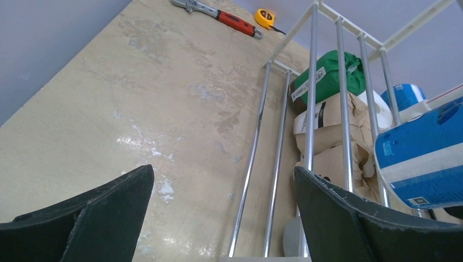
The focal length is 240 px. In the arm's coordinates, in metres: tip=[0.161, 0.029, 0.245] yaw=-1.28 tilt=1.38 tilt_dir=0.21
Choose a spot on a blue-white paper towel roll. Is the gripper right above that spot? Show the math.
Blue-white paper towel roll: pixel (419, 148)
Going straight down, the gripper lands at: (160, 224)
Error right in the picture ≈ 0.230 m
Error up in the picture ≈ 0.061 m
Picture right, in the arm's axes = (cos(yaw), sin(yaw)) = (cos(-1.28), sin(-1.28)) = (0.287, -0.958)
Picture up, in the arm's axes = (-sin(yaw), cos(yaw)) = (0.958, 0.287)
Move = error right × picture right + error up × picture up = 0.230 × (0.287, -0.958) + 0.061 × (0.958, 0.287) = (0.124, -0.203) m
Target = tip + move = (0.161, 0.029) + (0.124, -0.203) = (0.285, -0.174) m
Distance to move = √(0.124² + (-0.203)²) = 0.238 m
Lined up (within 0.02 m)? 0.238 ≥ 0.02, so no
